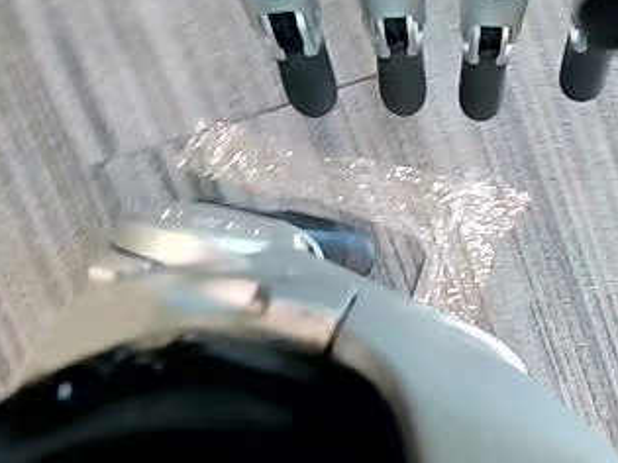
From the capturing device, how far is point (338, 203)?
595mm

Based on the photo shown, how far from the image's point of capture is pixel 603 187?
0.57 meters

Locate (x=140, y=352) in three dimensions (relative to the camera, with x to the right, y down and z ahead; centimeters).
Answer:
(-4.4, 3.2, 17.8)

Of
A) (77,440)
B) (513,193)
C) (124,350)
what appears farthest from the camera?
(513,193)

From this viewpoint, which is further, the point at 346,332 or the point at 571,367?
the point at 571,367

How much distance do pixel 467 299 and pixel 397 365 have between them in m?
0.47

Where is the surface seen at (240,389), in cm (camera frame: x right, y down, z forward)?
(-1.6, 3.9, 16.0)

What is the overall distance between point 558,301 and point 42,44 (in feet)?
1.82

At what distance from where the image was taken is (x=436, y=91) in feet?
1.90

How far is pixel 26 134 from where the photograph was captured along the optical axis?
609 mm

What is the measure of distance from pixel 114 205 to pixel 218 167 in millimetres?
100

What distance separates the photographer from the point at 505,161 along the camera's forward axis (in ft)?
1.89

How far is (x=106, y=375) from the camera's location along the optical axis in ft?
0.55

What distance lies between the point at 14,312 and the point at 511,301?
468mm

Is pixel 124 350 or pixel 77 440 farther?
pixel 124 350

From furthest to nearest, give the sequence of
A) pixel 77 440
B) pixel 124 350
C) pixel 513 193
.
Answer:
pixel 513 193
pixel 124 350
pixel 77 440

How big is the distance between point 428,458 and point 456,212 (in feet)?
1.61

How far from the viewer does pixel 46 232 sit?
0.62m

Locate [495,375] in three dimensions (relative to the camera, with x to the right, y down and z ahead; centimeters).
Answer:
(4.4, 3.5, 14.0)

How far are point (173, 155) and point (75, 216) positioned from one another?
0.10 m

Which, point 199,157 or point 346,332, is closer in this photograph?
point 346,332

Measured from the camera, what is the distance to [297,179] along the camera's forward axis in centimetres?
59.5

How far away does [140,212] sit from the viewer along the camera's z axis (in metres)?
0.61
